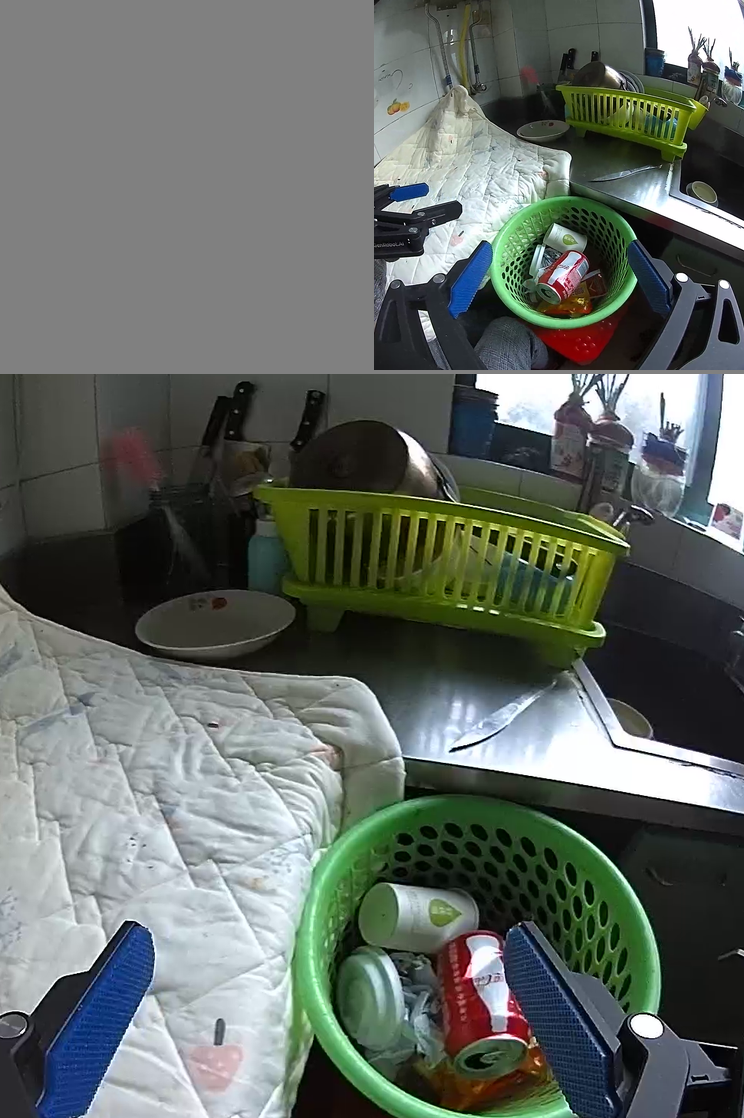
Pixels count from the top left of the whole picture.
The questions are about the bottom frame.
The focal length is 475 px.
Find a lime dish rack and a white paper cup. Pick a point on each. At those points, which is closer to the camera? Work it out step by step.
Lime dish rack: pixel (441, 571), depth ≈ 46.8 cm
White paper cup: pixel (418, 916), depth ≈ 36.5 cm
Depths: 36.5 < 46.8
Answer: white paper cup
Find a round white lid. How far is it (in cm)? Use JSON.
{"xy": [370, 997], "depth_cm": 34.7}
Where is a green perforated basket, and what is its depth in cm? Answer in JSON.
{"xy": [617, 916], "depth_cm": 31.9}
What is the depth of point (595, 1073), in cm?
6.4
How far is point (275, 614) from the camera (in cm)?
53.2
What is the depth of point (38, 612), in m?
0.613
